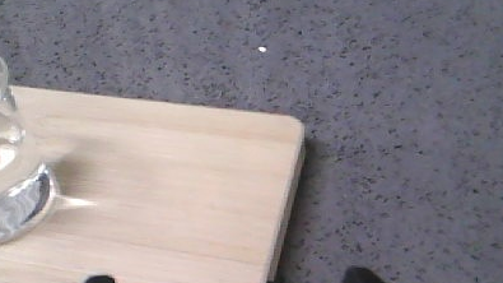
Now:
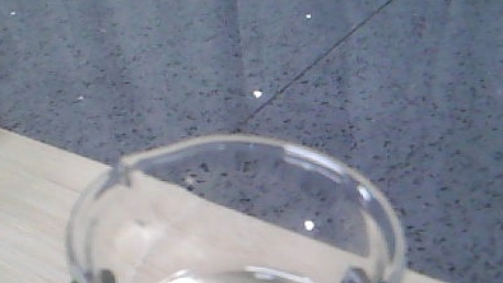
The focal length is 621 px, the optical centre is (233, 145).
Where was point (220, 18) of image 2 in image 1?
out of view
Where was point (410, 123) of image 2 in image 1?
[100, 3]
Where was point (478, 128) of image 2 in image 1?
[141, 0]
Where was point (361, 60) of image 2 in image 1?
out of view
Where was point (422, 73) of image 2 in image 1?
out of view
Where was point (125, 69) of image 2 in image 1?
out of view
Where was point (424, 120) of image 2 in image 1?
[109, 0]
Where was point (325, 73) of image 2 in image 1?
out of view
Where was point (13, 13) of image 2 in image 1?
out of view
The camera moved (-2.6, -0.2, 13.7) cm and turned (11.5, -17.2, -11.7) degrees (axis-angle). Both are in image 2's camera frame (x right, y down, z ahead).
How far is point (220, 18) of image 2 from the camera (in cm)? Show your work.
In image 1: out of view, so can't triangulate
Depth ≈ 39.1 cm
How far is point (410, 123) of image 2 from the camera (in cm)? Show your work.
In image 1: (100, 3)
Lens distortion: small
Corrected for the turn = (100, 3) rotated by (-11.5, 17.2, 11.7) degrees = (307, 127)
Shift in x = 307 − 410 = -103 px
Pixels from centre = 307 − 233 = 74 px
Depth = (focal length × move right − pixels from centre × move ahead) ÷ shift = (621 × (-2.6) − 74 × 13.7) ÷ (-103) = (-1614.6 − 1013.8) ÷ (-103) = -2628.4 ÷ (-103) = 25.5 cm
